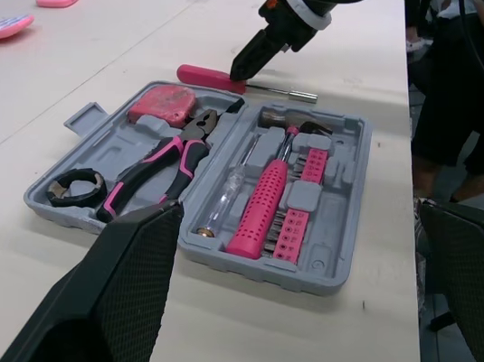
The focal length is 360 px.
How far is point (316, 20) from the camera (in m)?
0.35
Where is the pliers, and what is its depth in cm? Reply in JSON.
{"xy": [187, 147], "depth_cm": 31.1}
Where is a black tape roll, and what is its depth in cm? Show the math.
Position in the image: (61, 183)
Opposite edges: (48, 188), (106, 188)
Apparent size = 106 - 48 = 58 px
Actual size: about 4.4 cm
Distance from the camera = focal length * actual size / apparent size = 360 * 4.4 / 58 = 27.3 cm
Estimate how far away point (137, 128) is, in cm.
34.0
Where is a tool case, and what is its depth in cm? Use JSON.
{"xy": [113, 143], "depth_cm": 32.3}
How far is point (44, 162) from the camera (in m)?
0.32
